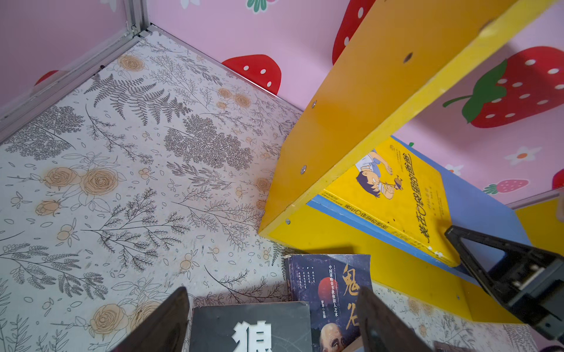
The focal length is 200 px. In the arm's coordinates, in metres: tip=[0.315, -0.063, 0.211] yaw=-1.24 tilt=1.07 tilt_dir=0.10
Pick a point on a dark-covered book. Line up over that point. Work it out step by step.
Dark-covered book: pixel (257, 326)
Going straight down, the gripper lands at: (213, 311)
Gap right in the picture ≈ 0.054 m
Gap up in the picture ≈ -0.015 m
Picture right, in the arm's axes = (cos(yaw), sin(yaw)) = (cos(-1.24), sin(-1.24)) = (0.325, -0.946)
Picture up, in the arm's axes = (-sin(yaw), cos(yaw)) = (0.946, 0.325)
Move = gap right × picture right + gap up × picture up = 0.054 × (0.325, -0.946) + (-0.015) × (0.946, 0.325) = (0.003, -0.056) m
Goal = tip + move = (0.315, -0.063) + (0.003, -0.056) = (0.318, -0.119) m
Length of the move = √(0.003² + (-0.056)²) = 0.056 m
Lined up before the move (within 0.02 m)? 0.056 ≥ 0.02, so no
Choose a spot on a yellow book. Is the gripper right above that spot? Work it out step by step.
Yellow book: pixel (390, 189)
Going straight down, the gripper lands at: (213, 311)
Gap right in the picture ≈ 0.180 m
Gap up in the picture ≈ 0.119 m
Picture right, in the arm's axes = (cos(yaw), sin(yaw)) = (cos(-1.24), sin(-1.24)) = (0.325, -0.946)
Picture up, in the arm's axes = (-sin(yaw), cos(yaw)) = (0.946, 0.325)
Move = gap right × picture right + gap up × picture up = 0.180 × (0.325, -0.946) + 0.119 × (0.946, 0.325) = (0.171, -0.132) m
Goal = tip + move = (0.315, -0.063) + (0.171, -0.132) = (0.486, -0.195) m
Length of the move = √(0.171² + (-0.132)²) = 0.216 m
Lined up (within 0.02 m)? 0.216 ≥ 0.02, so no
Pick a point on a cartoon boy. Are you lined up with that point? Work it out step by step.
Cartoon boy: pixel (369, 176)
Going straight down, the gripper lands at: (213, 311)
Gap right in the picture ≈ 0.147 m
Gap up in the picture ≈ 0.130 m
Picture right, in the arm's axes = (cos(yaw), sin(yaw)) = (cos(-1.24), sin(-1.24)) = (0.325, -0.946)
Picture up, in the arm's axes = (-sin(yaw), cos(yaw)) = (0.946, 0.325)
Move = gap right × picture right + gap up × picture up = 0.147 × (0.325, -0.946) + 0.130 × (0.946, 0.325) = (0.171, -0.097) m
Goal = tip + move = (0.315, -0.063) + (0.171, -0.097) = (0.486, -0.160) m
Length of the move = √(0.171² + (-0.097)²) = 0.197 m
Lined up (within 0.02 m)? 0.197 ≥ 0.02, so no
